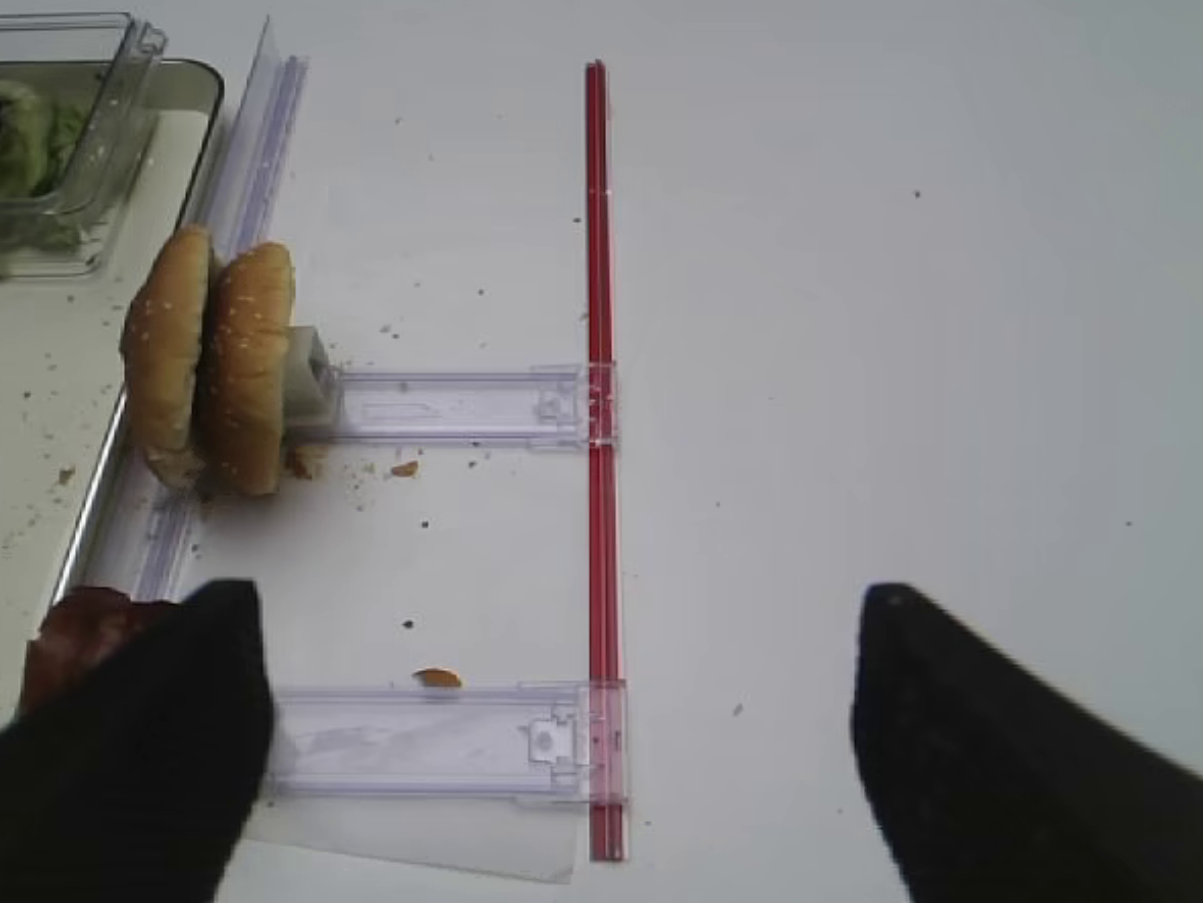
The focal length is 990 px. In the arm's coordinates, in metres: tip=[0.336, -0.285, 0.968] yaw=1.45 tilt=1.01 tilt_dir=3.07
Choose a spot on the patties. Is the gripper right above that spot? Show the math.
Patties: at (90, 639)
Where the gripper would land: below the image
Gap right in the image: about -0.145 m
Gap up in the image: about 0.067 m
Image right, in the arm's axes = (cos(yaw), sin(yaw)) = (cos(1.45), sin(1.45)) = (0.121, 0.993)
Image up, in the arm's axes = (-sin(yaw), cos(yaw)) = (-0.993, 0.121)
Move = gap right * image right + gap up * image up = -0.145 * (0.121, 0.993) + 0.067 * (-0.993, 0.121) = (-0.084, -0.136) m
Goal = tip + move = (0.336, -0.285) + (-0.084, -0.136) = (0.252, -0.421) m
Distance to move = sqrt((-0.084)^2 + (-0.136)^2) = 0.160 m
Lined up (within 0.02 m)? 0.160 >= 0.02, so no
